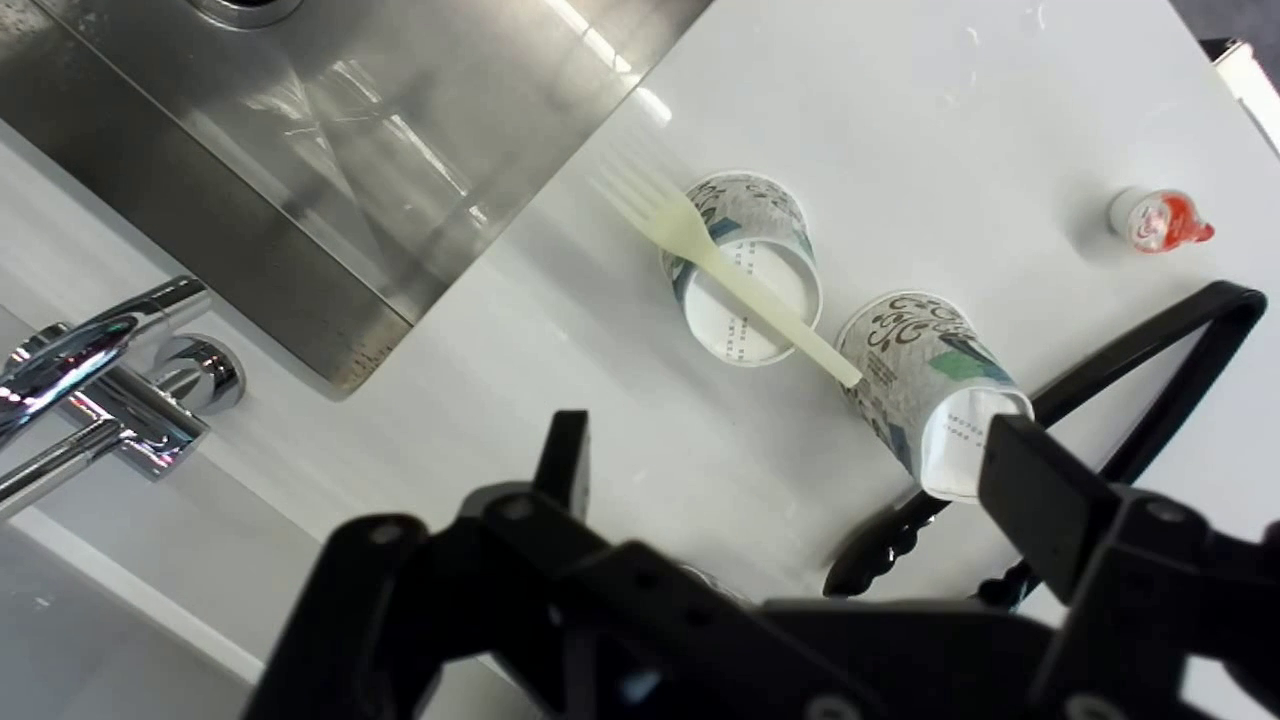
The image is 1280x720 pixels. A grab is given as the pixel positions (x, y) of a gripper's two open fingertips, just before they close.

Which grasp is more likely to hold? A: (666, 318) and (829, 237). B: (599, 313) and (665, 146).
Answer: A

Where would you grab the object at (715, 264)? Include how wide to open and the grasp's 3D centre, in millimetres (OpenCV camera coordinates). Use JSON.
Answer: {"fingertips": [[661, 301], [826, 243]], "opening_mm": 81, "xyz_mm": [46, -43, 346]}

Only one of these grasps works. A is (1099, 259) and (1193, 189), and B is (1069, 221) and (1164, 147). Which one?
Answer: A

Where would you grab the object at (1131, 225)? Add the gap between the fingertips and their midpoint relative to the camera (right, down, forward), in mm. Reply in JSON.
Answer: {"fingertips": [[1119, 264], [1169, 168]], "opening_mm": 54, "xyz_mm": [274, -81, 404]}

